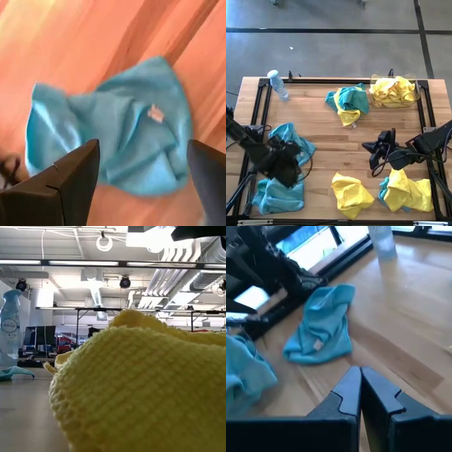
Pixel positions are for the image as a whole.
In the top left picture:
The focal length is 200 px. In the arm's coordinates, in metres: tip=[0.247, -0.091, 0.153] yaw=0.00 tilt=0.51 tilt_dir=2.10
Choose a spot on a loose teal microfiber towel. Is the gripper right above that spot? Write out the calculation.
Loose teal microfiber towel: pixel (113, 136)
Spot straight below the gripper: (169, 140)
Error right in the picture ≈ -0.071 m
Error up in the picture ≈ 0.005 m
Picture right, in the arm's axes = (cos(yaw), sin(yaw)) = (cos(0.00), sin(0.00)) = (1.000, 0.000)
Picture up, in the arm's axes = (-sin(yaw), cos(yaw)) = (0.000, 1.000)
Move = error right × picture right + error up × picture up = -0.071 × (1.000, 0.000) + 0.005 × (0.000, 1.000) = (-0.071, 0.005) m
Target = tip + move = (0.247, -0.091) + (-0.071, 0.005) = (0.176, -0.086) m
Length of the move = √((-0.071)² + 0.005²) = 0.071 m
Lined up (within 0.02 m)? 0.071 ≥ 0.02, so no
